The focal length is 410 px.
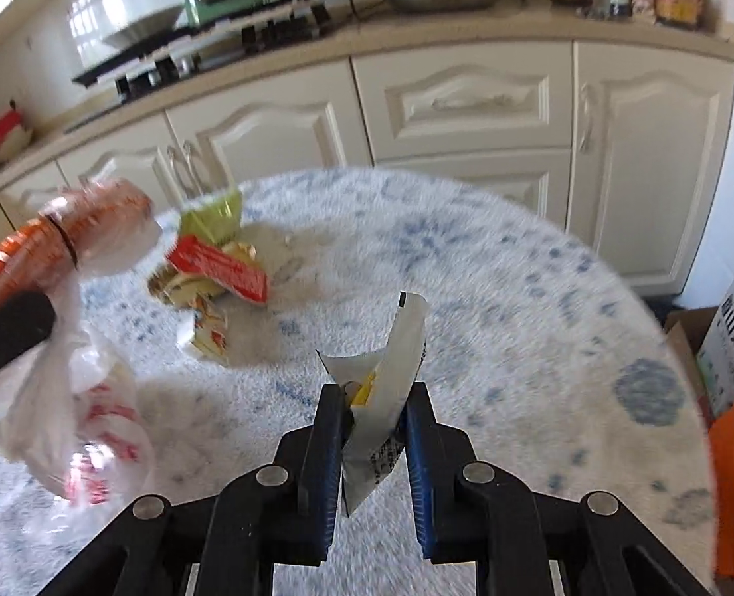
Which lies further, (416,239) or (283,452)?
(416,239)

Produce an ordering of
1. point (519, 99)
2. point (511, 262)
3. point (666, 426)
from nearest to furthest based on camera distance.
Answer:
1. point (666, 426)
2. point (511, 262)
3. point (519, 99)

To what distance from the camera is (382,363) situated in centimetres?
11.1

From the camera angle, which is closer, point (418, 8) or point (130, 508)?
point (130, 508)

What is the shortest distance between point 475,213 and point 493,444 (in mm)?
179

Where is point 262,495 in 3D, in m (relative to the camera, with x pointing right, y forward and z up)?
(-0.020, 0.071, -0.038)

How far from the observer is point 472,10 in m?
0.687

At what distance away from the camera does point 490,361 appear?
19.9 cm

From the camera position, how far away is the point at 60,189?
86.8 centimetres

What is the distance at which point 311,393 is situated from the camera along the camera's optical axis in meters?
0.209

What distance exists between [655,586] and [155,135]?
3.147 feet

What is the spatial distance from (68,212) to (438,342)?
0.184 metres

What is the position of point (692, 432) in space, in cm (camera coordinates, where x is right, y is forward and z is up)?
(15.1, 13.9, -6.4)

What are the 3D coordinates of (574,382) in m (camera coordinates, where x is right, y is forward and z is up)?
(0.100, 0.178, -0.041)

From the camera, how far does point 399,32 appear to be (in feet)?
1.926

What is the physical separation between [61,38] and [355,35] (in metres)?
1.359

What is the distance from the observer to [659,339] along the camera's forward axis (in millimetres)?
181

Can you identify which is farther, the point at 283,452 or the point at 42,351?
the point at 42,351

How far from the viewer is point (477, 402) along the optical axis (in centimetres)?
18.4

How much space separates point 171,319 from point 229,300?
1.91 inches

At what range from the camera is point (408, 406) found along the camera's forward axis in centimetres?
10.5

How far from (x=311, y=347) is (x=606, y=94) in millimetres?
730

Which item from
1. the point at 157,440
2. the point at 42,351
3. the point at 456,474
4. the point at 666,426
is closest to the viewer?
the point at 456,474
